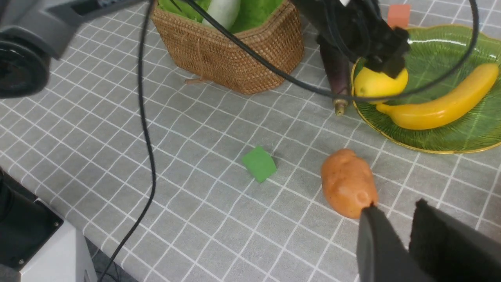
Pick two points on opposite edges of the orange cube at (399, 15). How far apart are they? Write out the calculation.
True size ≈ 3.6 cm
Opposite edges: (388, 14), (409, 17)
Size in pixels = √((409 - 388)² + (17 - 14)²) = 21 px
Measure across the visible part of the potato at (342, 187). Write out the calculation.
True size ≈ 6.9 cm
Opposite edges: (325, 198), (371, 170)
Size in pixels = √((371 - 325)² + (198 - 170)²) = 54 px
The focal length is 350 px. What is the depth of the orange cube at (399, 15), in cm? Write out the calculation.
Distance = focal length × true size / size in pixels = 350 × 3.6 / 21 = 60.0 cm
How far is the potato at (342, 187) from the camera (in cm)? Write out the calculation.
Distance = focal length × true size / size in pixels = 350 × 6.9 / 54 = 44.7 cm
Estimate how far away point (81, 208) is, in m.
0.586
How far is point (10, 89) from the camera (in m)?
0.312
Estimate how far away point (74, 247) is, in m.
0.562
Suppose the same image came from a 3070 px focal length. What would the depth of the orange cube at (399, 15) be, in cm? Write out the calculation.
Distance = focal length × true size / size in pixels = 3070 × 3.6 / 21 = 526.3 cm
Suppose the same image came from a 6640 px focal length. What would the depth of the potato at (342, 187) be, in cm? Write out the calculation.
Distance = focal length × true size / size in pixels = 6640 × 6.9 / 54 = 848.4 cm
